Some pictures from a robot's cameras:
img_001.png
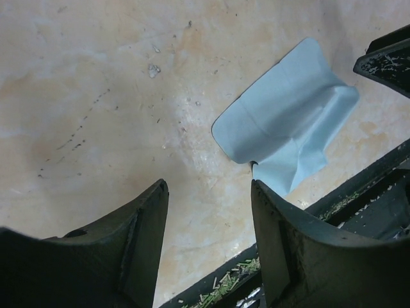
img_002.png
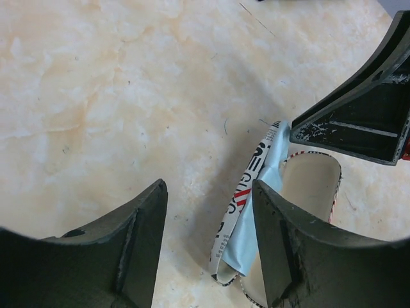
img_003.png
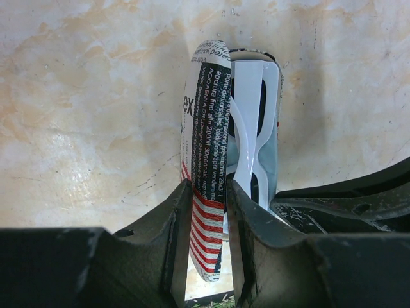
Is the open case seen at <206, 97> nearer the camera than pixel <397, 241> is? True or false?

false

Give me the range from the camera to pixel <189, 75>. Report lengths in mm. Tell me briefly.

About 135 millimeters.

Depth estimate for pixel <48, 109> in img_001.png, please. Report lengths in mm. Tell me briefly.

About 147 millimeters.

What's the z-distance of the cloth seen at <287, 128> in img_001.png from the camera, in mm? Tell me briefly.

Around 208 millimeters.

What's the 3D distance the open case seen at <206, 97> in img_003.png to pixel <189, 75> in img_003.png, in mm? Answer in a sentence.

They're about 19 millimeters apart.

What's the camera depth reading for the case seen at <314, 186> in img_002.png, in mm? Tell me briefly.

Around 247 millimeters.

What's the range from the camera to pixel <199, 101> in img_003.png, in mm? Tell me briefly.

About 129 millimeters from the camera.

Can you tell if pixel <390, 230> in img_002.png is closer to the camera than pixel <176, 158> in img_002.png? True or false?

false

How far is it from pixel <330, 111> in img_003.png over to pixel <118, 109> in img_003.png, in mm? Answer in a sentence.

It comes to 181 millimeters.

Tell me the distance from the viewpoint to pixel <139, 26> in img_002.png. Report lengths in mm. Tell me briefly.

About 266 millimeters.

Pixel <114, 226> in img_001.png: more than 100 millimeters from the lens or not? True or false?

false

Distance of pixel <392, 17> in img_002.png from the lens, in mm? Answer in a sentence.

It's 449 millimeters away.

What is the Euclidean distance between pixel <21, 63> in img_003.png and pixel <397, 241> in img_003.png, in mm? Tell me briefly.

approx 230 millimeters

